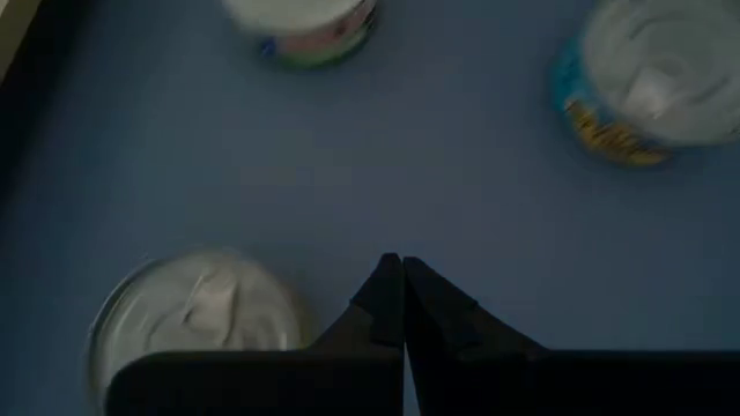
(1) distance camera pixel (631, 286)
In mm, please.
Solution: It's about 184 mm away.
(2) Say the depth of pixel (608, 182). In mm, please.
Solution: 196 mm.
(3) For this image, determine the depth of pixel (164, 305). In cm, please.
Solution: 15.5 cm, roughly.
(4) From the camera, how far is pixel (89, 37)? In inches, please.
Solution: 8.6 in from the camera.
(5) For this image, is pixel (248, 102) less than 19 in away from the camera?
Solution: Yep
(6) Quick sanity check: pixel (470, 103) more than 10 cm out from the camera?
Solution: Yep
